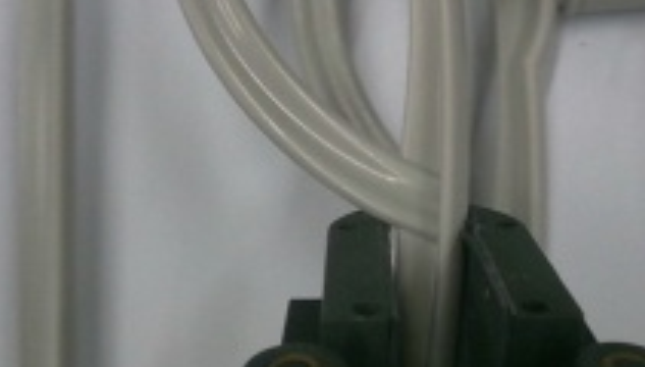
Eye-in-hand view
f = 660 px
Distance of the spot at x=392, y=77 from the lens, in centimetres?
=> 13.6
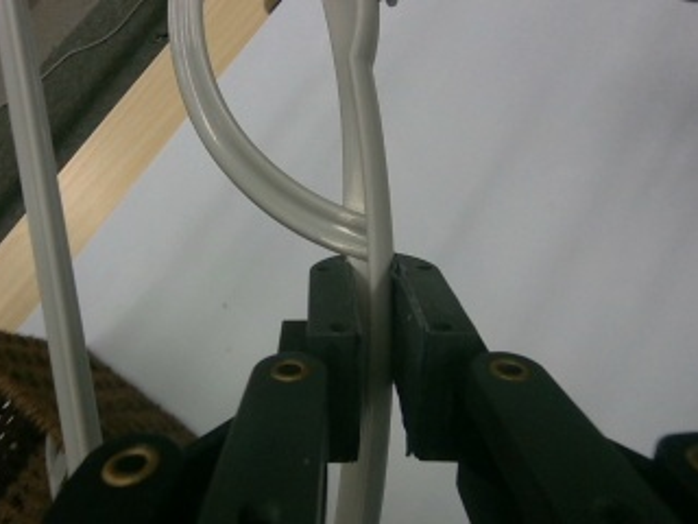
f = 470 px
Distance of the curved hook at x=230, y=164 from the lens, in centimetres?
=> 9.1
